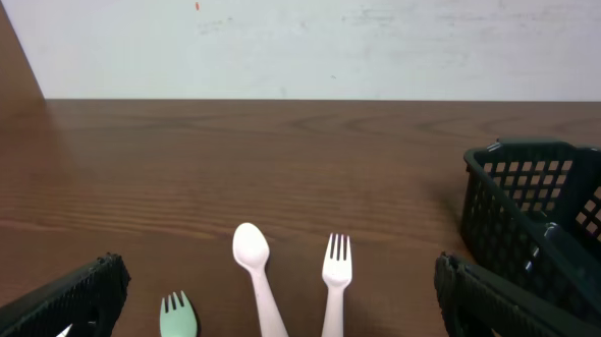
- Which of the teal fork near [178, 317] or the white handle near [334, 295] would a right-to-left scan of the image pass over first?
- the white handle
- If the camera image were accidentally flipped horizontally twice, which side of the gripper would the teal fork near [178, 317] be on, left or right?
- left
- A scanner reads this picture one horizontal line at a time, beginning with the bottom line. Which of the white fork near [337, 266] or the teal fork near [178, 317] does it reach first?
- the teal fork
